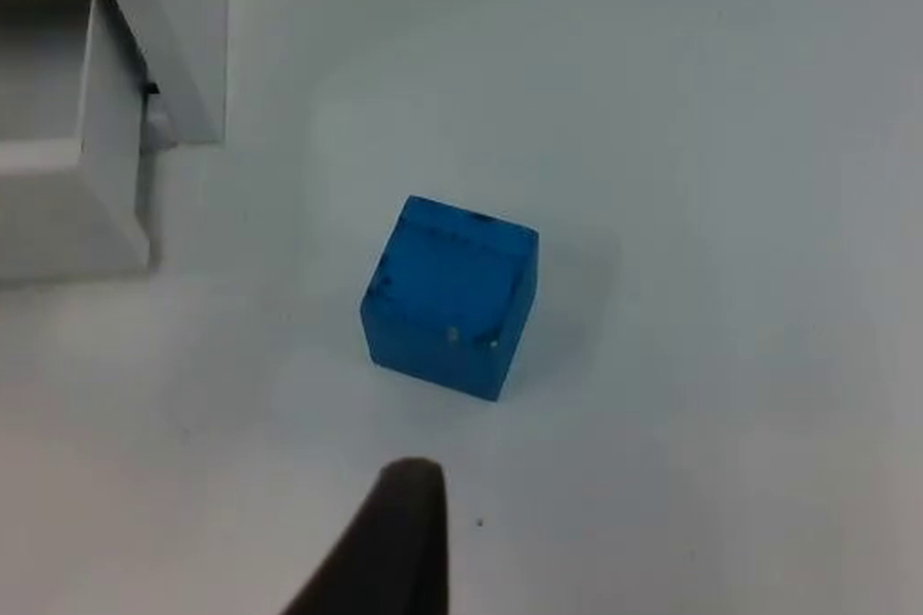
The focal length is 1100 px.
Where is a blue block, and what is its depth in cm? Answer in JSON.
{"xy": [453, 296], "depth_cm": 37.5}
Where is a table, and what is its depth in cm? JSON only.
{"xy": [786, 47], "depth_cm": 49.5}
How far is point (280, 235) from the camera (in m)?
0.448
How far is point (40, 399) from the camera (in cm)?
41.3
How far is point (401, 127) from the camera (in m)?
0.476
